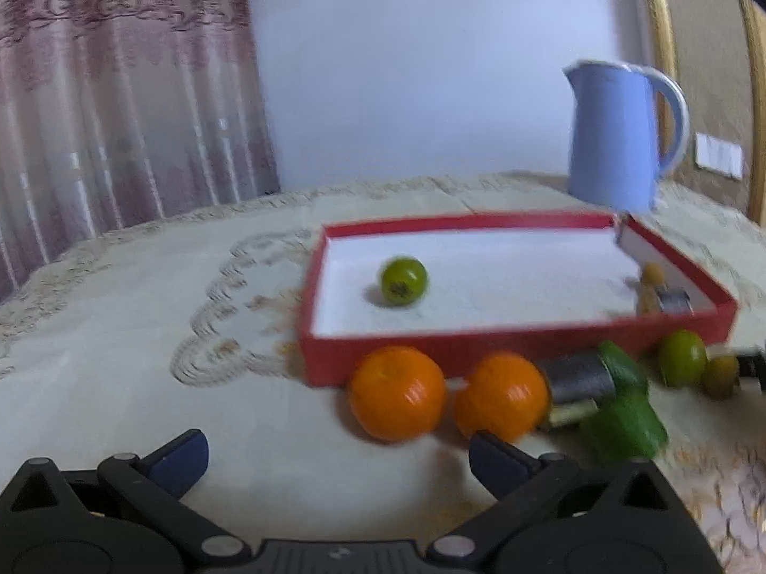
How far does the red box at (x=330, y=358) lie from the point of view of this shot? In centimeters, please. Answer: 21.1 centimeters
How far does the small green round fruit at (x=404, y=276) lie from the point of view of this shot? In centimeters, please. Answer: 26.1 centimeters
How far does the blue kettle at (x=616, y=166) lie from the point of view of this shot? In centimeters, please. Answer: 42.7 centimeters
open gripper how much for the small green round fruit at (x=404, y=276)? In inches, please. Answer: 1.3 inches
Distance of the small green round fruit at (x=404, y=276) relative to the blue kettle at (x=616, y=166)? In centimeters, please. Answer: 44.1 centimeters
